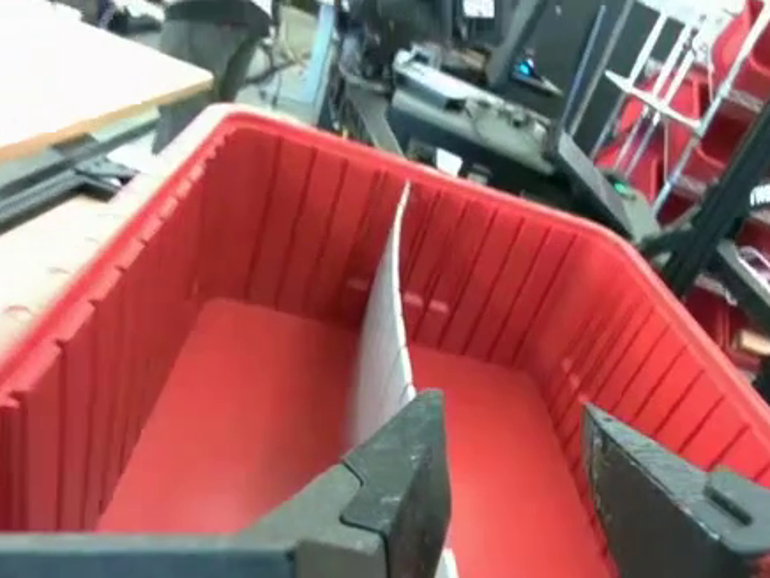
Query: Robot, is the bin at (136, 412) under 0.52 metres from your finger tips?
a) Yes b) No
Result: a
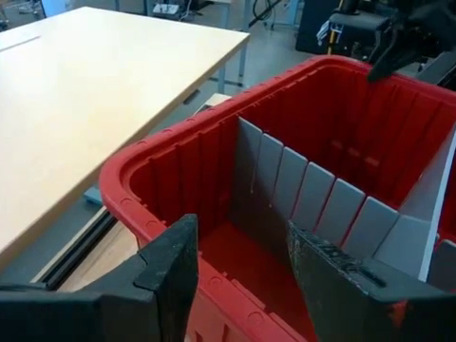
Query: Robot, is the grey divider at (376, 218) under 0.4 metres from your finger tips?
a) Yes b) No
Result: a
